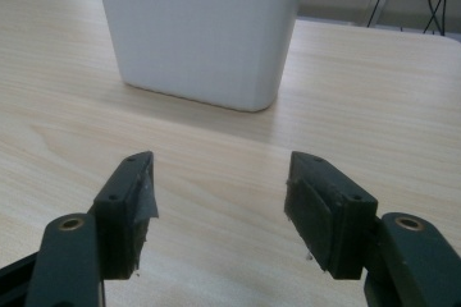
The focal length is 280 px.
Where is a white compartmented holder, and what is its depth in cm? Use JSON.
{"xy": [202, 47], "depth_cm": 20.1}
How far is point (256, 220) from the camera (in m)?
0.15
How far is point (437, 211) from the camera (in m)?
0.15
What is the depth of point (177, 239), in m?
0.14
